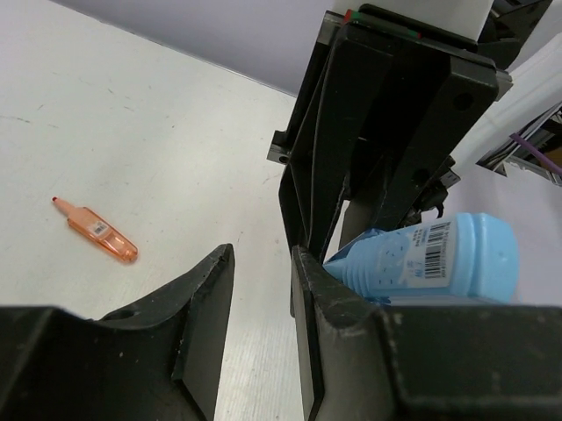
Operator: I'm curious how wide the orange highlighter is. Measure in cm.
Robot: approximately 2.4 centimetres
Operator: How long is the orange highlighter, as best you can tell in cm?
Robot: approximately 11.8 centimetres
